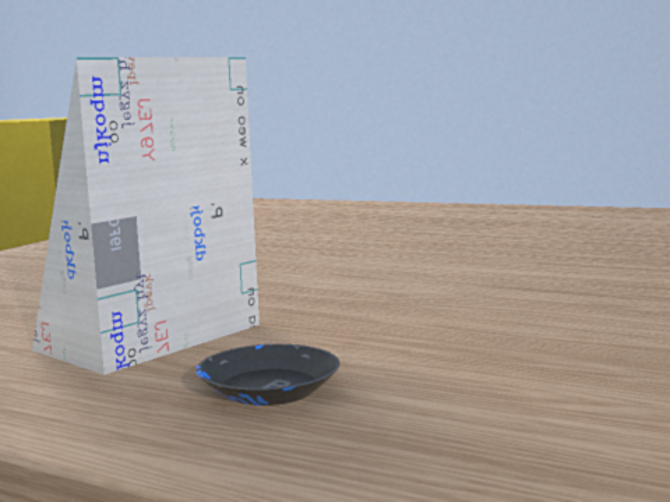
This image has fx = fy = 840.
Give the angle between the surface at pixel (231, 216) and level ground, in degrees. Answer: 90
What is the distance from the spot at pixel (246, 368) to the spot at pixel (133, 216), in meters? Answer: 0.095
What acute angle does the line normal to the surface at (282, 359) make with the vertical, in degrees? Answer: 43
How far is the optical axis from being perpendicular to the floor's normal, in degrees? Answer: 11
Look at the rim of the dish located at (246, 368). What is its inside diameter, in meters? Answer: 0.062
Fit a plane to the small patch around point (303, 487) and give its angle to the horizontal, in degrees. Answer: 0
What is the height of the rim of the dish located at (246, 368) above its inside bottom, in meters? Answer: 0.009
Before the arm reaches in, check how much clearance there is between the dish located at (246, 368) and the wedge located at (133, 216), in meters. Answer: 0.049
